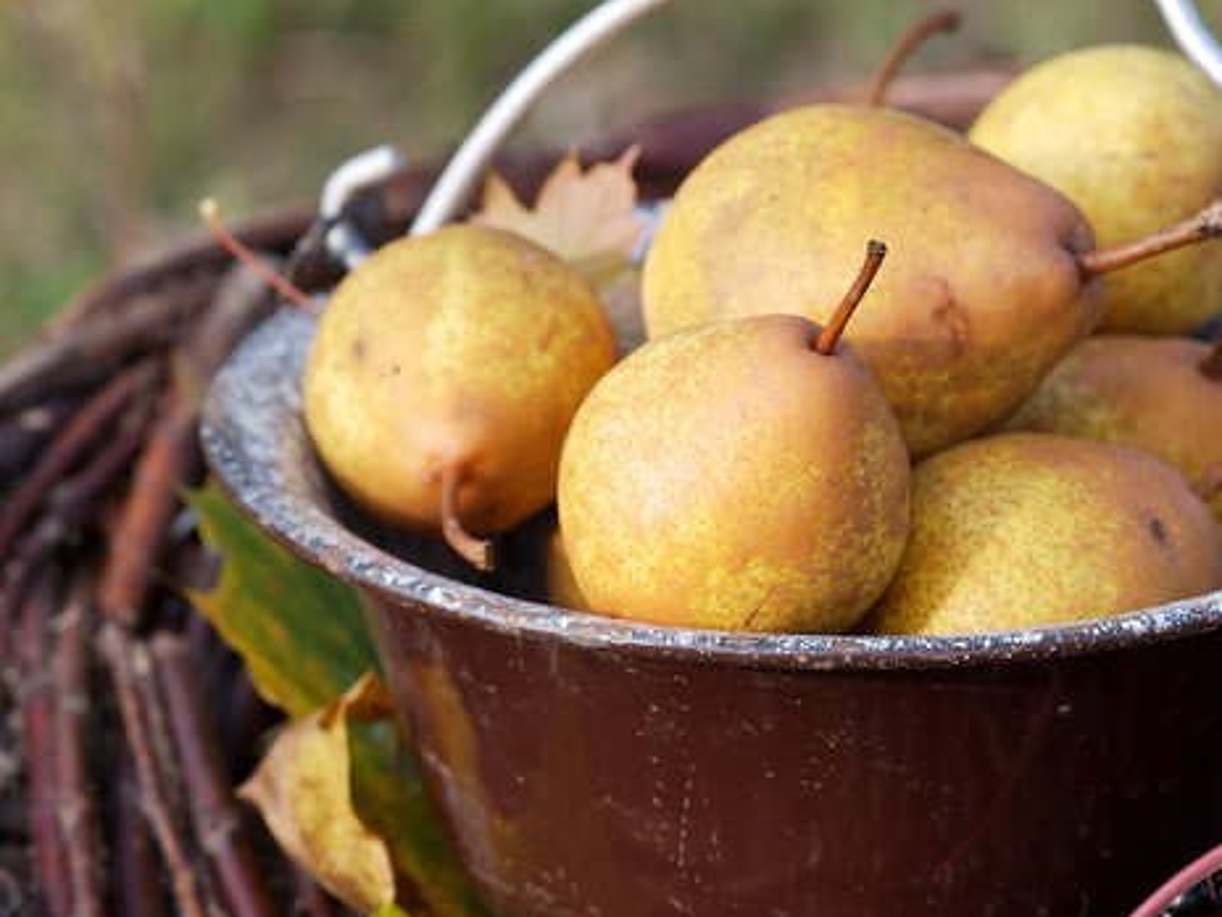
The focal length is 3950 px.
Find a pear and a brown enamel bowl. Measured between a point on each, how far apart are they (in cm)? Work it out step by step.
Pear: pixel (933, 277), depth ≈ 55.2 cm
Brown enamel bowl: pixel (867, 736), depth ≈ 53.3 cm
Offset across the image ≈ 6.4 cm
Depth offset = 55.2 - 53.3 = 1.9 cm
Distance = √(offset across the image² + depth offset²) = √(6.4² + 1.9²) = 6.7 cm
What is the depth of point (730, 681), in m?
0.52
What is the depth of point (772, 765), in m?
0.54
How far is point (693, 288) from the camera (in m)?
0.57
